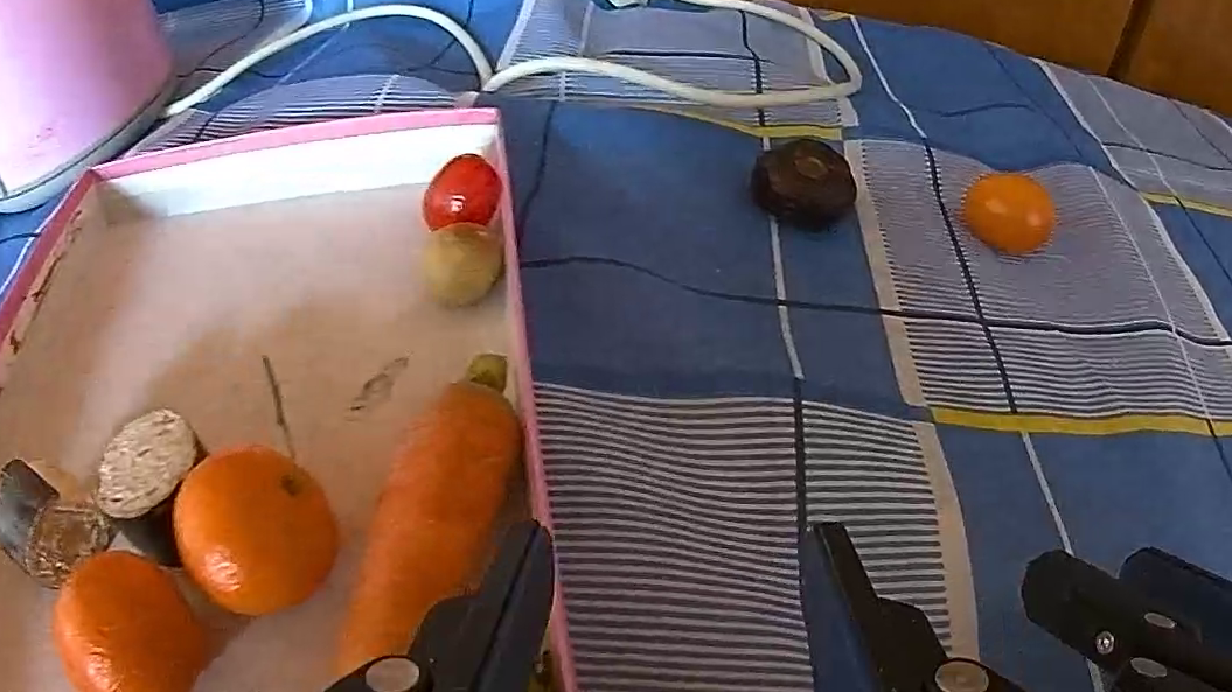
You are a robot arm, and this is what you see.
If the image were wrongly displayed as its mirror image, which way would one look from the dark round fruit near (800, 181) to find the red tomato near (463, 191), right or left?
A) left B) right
B
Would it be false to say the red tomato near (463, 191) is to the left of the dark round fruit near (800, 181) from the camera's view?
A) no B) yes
A
